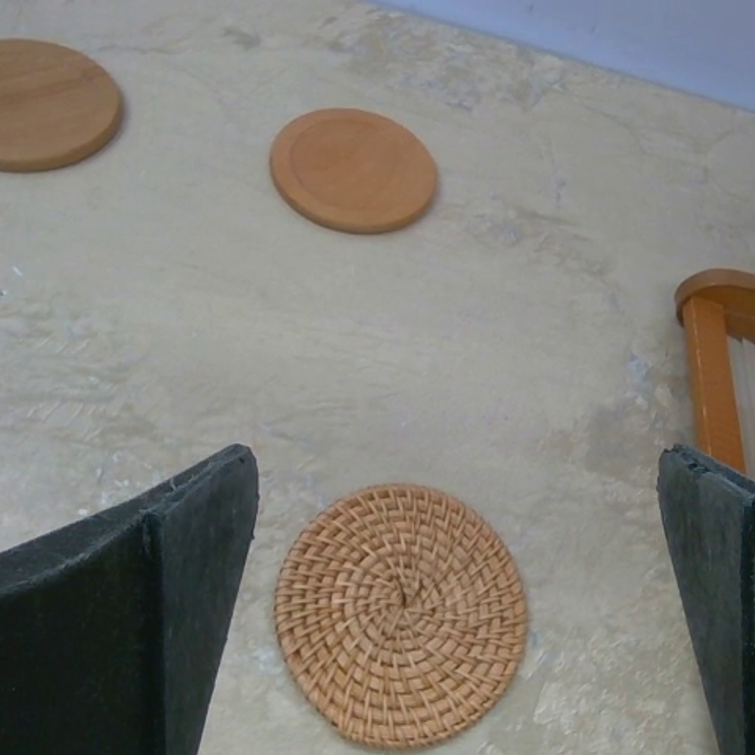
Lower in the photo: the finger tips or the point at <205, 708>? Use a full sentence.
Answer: The point at <205, 708> is lower in the photo.
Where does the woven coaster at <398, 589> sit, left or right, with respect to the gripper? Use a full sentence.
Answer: Relative to the gripper, the woven coaster at <398, 589> is on the left.
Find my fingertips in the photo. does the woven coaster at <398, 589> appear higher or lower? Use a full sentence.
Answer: In the photo, the woven coaster at <398, 589> appears lower than the fingertips.
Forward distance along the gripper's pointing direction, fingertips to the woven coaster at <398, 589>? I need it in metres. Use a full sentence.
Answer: Along where the gripper points, the separation between its tips and the woven coaster at <398, 589> is 0.024 m.
